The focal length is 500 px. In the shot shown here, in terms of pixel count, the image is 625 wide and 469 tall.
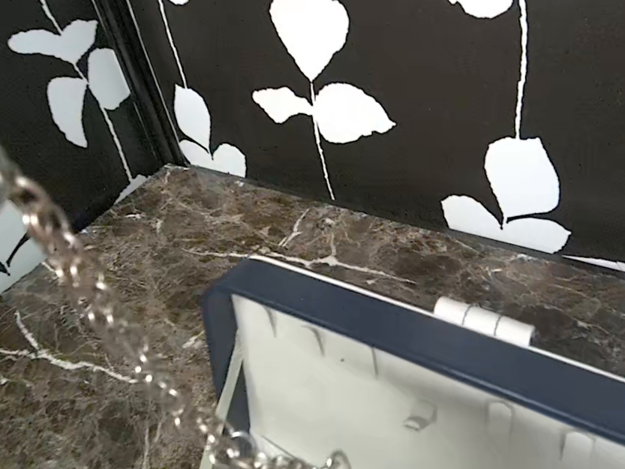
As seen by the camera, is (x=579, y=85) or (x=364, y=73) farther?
(x=364, y=73)

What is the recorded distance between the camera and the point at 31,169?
651 millimetres

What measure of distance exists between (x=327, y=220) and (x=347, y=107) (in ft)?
0.41

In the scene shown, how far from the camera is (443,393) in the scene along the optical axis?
186 millimetres

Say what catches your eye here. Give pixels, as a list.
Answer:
- jewelry chain [60, 245]

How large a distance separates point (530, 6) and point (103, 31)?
54.6 cm

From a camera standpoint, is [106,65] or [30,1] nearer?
[30,1]

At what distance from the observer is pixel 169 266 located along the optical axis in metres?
0.60

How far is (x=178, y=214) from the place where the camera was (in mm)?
681

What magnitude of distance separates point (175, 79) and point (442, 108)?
1.298 feet

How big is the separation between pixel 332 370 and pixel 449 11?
348mm

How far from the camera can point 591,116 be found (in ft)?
1.38

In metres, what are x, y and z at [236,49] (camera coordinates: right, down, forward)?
(-0.091, -0.210, 0.614)

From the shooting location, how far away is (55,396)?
1.608ft

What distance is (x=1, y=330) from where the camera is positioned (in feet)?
1.87

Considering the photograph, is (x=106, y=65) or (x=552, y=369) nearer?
(x=552, y=369)

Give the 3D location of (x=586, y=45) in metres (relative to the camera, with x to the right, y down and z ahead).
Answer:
(0.220, -0.141, 0.392)

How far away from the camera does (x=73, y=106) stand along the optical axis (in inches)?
26.56
